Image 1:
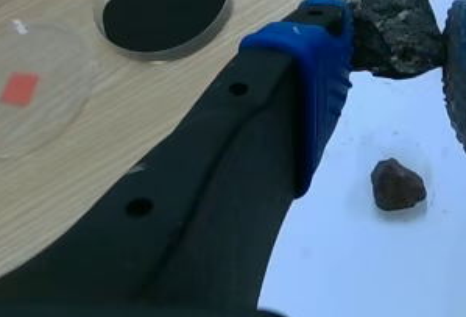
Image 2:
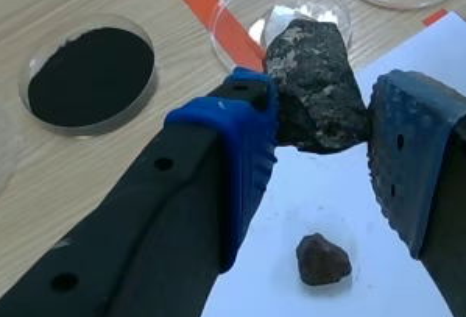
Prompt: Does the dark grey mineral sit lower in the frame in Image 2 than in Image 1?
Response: Yes

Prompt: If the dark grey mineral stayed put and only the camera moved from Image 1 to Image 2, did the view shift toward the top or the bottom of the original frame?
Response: The top

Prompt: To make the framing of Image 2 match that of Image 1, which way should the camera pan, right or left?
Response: Left

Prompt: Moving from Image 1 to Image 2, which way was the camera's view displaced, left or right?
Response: Right

